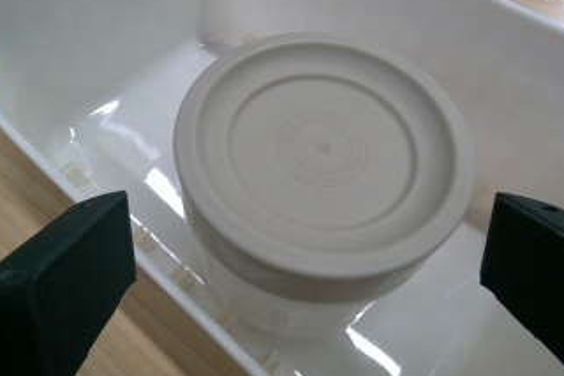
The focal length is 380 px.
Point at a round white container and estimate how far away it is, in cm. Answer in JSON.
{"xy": [323, 157], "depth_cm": 10.4}
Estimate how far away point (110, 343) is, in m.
0.155
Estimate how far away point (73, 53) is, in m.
0.183
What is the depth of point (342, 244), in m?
0.088
